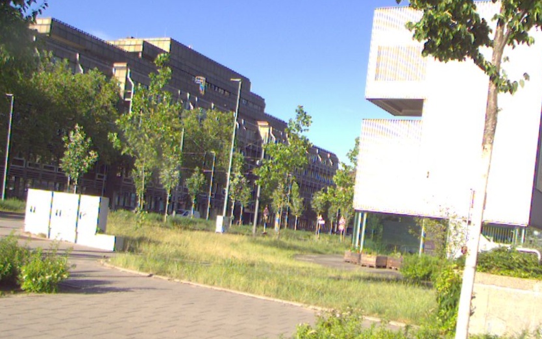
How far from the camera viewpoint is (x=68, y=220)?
19.6 m

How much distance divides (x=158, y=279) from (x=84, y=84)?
73325 millimetres

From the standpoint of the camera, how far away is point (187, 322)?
301 inches

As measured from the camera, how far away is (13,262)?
8907mm

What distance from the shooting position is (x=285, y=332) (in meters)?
7.71

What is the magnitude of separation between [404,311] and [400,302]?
6.18 feet

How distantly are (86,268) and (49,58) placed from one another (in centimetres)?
414

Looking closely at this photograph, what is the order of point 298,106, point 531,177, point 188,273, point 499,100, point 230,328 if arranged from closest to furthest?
point 499,100 → point 230,328 → point 188,273 → point 531,177 → point 298,106

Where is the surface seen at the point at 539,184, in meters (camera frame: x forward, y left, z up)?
(32.12, -13.65, -0.78)

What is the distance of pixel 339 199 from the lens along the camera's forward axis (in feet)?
152

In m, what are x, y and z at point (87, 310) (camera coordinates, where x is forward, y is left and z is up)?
(7.76, 2.23, -1.66)

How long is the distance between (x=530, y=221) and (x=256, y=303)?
24891mm

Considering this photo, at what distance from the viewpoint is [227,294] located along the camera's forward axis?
10.6 meters

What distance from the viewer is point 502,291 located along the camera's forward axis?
8.56 meters

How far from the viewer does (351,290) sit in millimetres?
13075

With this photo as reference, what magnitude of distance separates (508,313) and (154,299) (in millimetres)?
4929

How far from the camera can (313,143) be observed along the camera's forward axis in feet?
126

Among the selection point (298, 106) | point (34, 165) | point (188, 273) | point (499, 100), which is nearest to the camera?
point (499, 100)

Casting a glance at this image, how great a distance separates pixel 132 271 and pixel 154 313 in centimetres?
432

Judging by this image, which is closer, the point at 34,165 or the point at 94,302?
the point at 94,302

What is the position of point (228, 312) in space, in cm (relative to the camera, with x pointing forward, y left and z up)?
(872, 58, -190)

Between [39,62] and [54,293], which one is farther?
[39,62]

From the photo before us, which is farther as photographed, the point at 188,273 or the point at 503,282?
the point at 188,273
